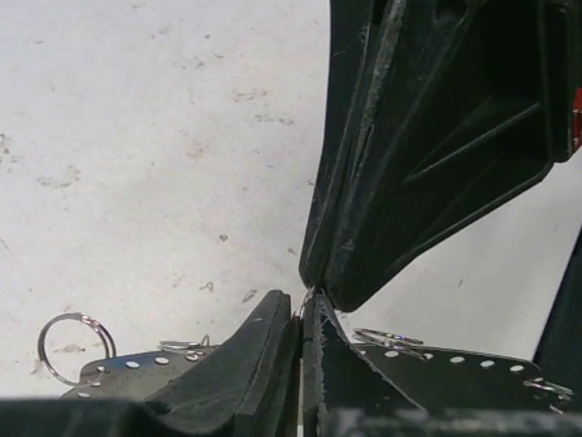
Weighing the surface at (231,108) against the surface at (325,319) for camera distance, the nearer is the surface at (325,319).
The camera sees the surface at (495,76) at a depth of fifteen centimetres.
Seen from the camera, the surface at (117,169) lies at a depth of thirty-eight centimetres.
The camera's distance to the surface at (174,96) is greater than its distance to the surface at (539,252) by six centimetres.
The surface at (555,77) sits fifteen centimetres from the camera.
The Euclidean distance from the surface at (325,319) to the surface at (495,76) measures nine centimetres.
